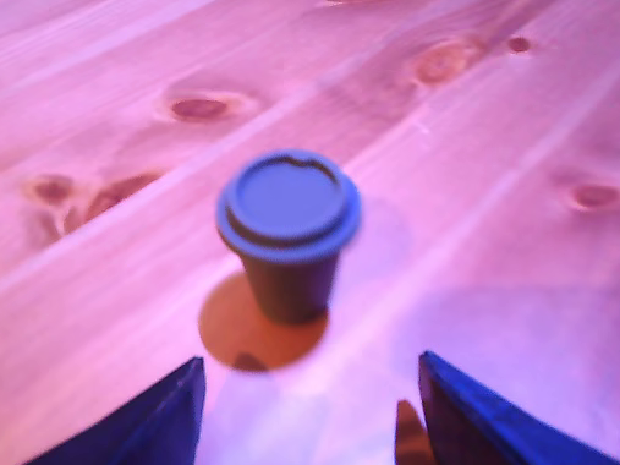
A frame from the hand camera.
[request] I'd like the distance from the camera to pixel x=27, y=215. Report lengths in metres. Tell me briefly.
[reply] In camera coordinates, pixel x=27, y=215 has a depth of 0.188 m.
[request] Which one is deeper in the image, pixel x=212, y=269 or pixel x=546, y=36? Use a full sentence.
[reply] Between pixel x=546, y=36 and pixel x=212, y=269, the more distant from the lens is pixel x=546, y=36.
[request] how far apart pixel x=305, y=70 and pixel x=212, y=269
Report lengths in metres. Tell me briefly.
[reply] The Euclidean distance from pixel x=305, y=70 to pixel x=212, y=269 measures 0.120 m.
[request] Compute the depth of pixel x=257, y=107 in camera coordinates. Report lengths in metres. Tell me briefly.
[reply] The picture puts pixel x=257, y=107 at a depth of 0.233 m.
